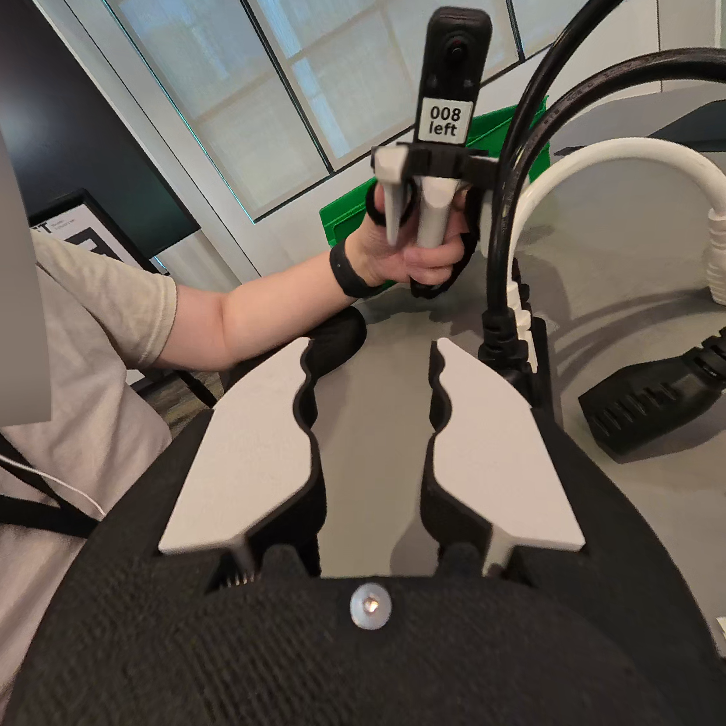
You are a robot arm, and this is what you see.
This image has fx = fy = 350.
Along the viewing direction, how far away is the spot at (x=182, y=215)? Answer in feet. A rough figure will do.
4 ft
Which object has the greater depth, the spot at (x=323, y=427) or the spot at (x=691, y=498)?
The spot at (x=323, y=427)
Is the spot at (x=417, y=445) nearer to the camera than the spot at (x=316, y=28), or the other way round?
The spot at (x=417, y=445)
Tell me the distance from the camera to the spot at (x=254, y=88). Answer in feet. A rough figure will do.
8 ft
Say how far the spot at (x=323, y=427) is from the spot at (x=711, y=8). Answer in feet. A rough figure will do.
12 ft
How far away from the viewer does the spot at (x=711, y=8) sit? Answer in feet. A rough figure will do.
7 ft
How far would I have to move to get from the spot at (x=691, y=498) to the spot at (x=254, y=88) in a straight line? Answer in feet. A rough figure will do.
10 ft
